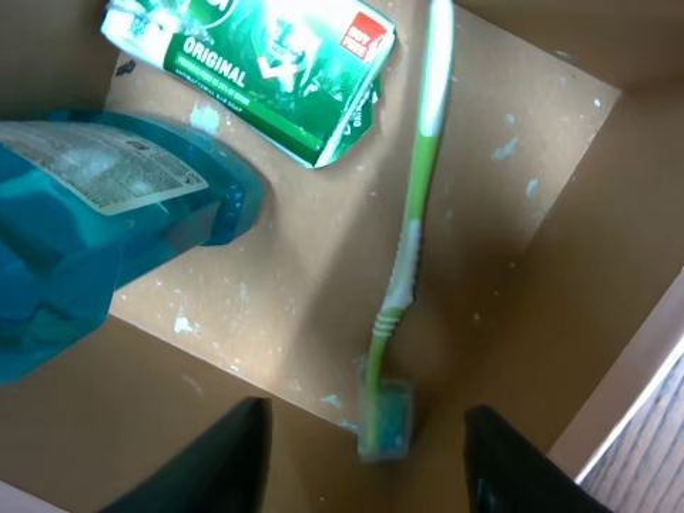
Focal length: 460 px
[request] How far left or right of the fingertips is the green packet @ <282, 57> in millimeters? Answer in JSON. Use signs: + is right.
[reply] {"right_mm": -26}
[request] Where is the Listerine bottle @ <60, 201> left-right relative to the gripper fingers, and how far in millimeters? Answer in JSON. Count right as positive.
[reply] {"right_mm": -63}
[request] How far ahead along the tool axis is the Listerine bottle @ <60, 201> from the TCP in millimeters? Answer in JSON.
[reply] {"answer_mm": 20}
